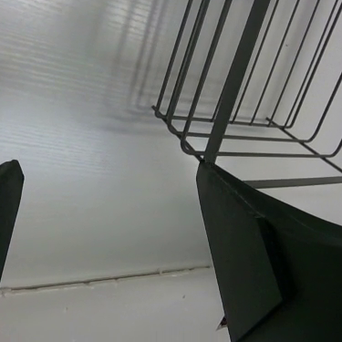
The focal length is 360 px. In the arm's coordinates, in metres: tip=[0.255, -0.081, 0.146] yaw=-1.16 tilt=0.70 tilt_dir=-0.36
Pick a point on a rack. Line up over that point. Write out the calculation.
Rack: at (239, 78)
Going straight down, the gripper lands at: (15, 84)
Gap right in the picture ≈ 0.109 m
Gap up in the picture ≈ 0.015 m
Picture right, in the arm's axes = (cos(yaw), sin(yaw)) = (cos(-1.16), sin(-1.16)) = (0.399, -0.917)
Picture up, in the arm's axes = (-sin(yaw), cos(yaw)) = (0.917, 0.399)
Move = gap right × picture right + gap up × picture up = 0.109 × (0.399, -0.917) + 0.015 × (0.917, 0.399) = (0.057, -0.094) m
Goal = tip + move = (0.255, -0.081) + (0.057, -0.094) = (0.312, -0.175) m
Distance to move = √(0.057² + (-0.094)²) = 0.110 m
Already lined up (within 0.02 m)? 0.110 ≥ 0.02, so no
